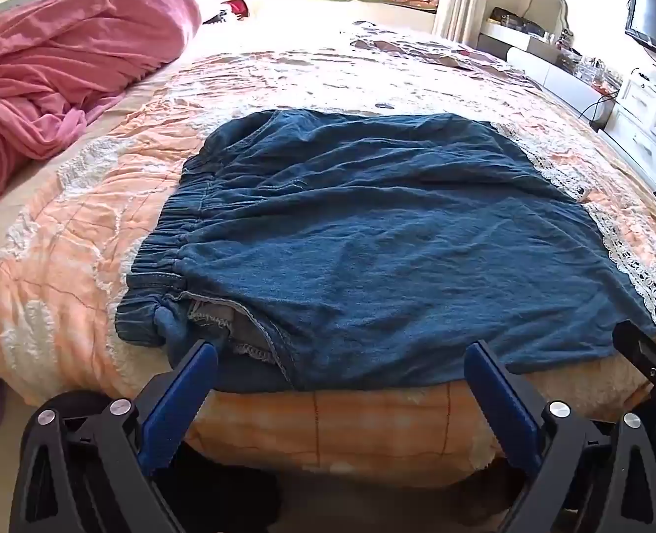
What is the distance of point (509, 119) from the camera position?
47.0cm

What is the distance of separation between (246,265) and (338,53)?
0.780 metres

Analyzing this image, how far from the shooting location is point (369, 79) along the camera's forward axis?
0.530 metres

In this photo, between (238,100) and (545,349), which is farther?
(238,100)

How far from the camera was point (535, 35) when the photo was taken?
1544 mm

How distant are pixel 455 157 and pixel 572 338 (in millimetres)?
208

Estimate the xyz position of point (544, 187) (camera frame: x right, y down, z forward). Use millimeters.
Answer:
(258, -93, 288)

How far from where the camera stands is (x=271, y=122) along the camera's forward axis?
28.8 cm

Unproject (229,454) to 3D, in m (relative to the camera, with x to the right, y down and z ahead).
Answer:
(-0.064, 0.121, 0.162)

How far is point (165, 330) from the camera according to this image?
0.466 feet

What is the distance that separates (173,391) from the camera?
74 millimetres

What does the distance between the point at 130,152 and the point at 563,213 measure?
0.533 metres

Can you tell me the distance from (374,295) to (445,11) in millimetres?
2998

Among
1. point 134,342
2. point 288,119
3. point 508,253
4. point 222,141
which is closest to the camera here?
point 134,342

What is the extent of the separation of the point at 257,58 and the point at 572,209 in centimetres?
73.9

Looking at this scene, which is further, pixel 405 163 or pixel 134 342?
pixel 405 163

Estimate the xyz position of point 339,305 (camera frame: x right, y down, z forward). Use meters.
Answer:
(0.006, 0.021, 0.167)

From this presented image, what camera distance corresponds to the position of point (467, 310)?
180mm

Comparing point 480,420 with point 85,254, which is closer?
point 480,420

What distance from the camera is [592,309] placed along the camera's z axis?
181 mm

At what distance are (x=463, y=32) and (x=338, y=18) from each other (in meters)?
1.155

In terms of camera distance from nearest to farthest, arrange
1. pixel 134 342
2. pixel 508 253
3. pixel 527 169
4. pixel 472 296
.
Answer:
pixel 134 342, pixel 472 296, pixel 508 253, pixel 527 169

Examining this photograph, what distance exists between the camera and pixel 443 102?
0.477 metres
